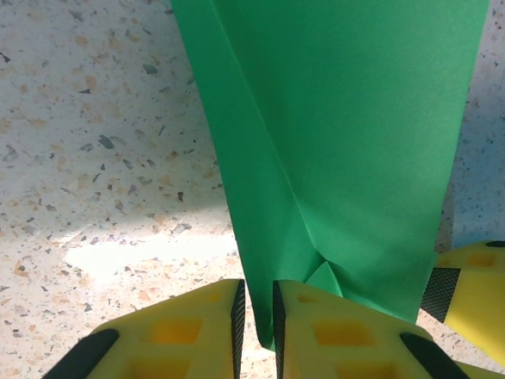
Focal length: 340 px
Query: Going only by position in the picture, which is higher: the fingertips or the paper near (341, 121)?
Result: The paper near (341, 121).
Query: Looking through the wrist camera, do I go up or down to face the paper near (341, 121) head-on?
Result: up
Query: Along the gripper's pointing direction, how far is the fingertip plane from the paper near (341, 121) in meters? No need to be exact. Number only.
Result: 0.03
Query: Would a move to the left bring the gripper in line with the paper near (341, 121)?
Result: No.
